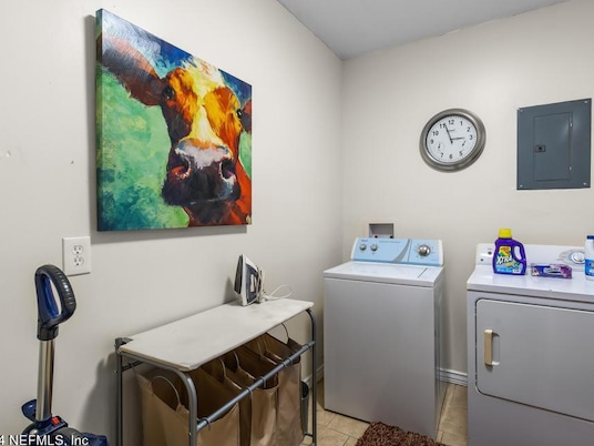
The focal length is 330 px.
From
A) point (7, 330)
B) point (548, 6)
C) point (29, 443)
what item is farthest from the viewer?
point (548, 6)

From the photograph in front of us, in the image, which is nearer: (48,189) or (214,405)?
(48,189)

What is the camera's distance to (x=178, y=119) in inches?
53.8

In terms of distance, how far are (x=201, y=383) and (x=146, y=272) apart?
1.59 ft

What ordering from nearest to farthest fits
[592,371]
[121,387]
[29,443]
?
[29,443] → [121,387] → [592,371]

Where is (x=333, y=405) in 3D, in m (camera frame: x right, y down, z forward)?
(0.23, 1.16, 2.06)

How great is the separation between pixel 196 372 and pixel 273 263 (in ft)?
2.57

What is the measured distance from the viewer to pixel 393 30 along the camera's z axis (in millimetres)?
2297

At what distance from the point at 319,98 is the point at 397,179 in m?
0.87

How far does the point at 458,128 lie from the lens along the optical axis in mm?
2279

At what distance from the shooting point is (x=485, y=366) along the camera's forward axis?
1.61 meters

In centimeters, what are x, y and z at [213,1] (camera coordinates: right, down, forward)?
(-39, -105, 158)

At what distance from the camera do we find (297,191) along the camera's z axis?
2.21 m

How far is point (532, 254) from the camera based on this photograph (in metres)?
1.96

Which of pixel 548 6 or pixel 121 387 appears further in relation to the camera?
pixel 548 6

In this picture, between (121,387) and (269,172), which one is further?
(269,172)

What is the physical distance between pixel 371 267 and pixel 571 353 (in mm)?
1089

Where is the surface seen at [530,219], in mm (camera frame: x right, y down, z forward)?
(1541, -26, 2057)

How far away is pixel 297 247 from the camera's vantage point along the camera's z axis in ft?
7.25

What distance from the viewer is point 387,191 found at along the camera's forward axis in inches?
102

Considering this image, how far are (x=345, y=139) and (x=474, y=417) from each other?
2.14 metres

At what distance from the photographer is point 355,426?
1.92m

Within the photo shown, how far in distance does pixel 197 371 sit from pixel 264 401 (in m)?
0.30
